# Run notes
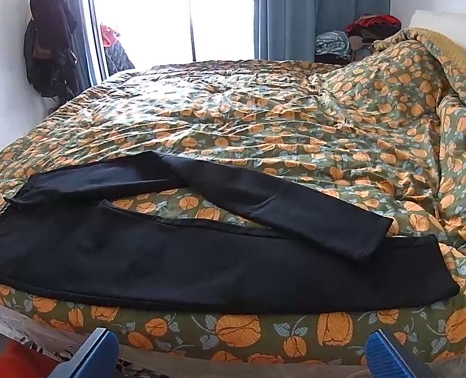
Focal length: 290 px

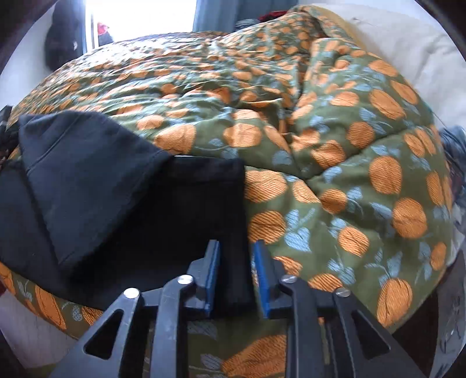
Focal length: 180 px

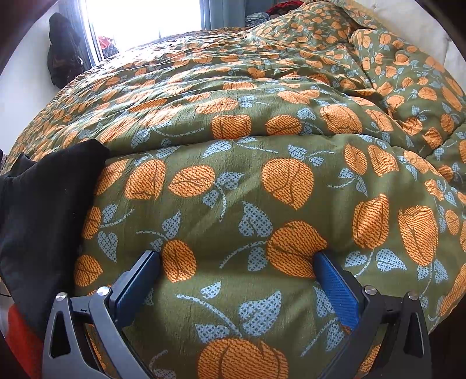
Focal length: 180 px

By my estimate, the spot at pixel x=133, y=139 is 14.1 cm from the camera.
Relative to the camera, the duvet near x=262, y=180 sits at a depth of 10.4 cm.
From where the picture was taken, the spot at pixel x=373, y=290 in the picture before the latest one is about 8.9 cm away.
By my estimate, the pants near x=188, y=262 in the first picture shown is 40.7 cm from the camera.
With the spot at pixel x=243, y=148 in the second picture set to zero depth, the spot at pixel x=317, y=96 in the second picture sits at 5.9 cm.
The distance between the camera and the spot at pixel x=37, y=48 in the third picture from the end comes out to 197.2 cm.
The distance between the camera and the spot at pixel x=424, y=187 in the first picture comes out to 55.2 cm.
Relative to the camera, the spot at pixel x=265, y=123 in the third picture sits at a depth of 13.5 cm.
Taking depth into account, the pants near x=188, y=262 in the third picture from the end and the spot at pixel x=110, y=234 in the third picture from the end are 15.9 cm apart.
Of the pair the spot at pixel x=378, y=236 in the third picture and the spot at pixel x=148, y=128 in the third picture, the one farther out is the spot at pixel x=148, y=128 in the third picture.
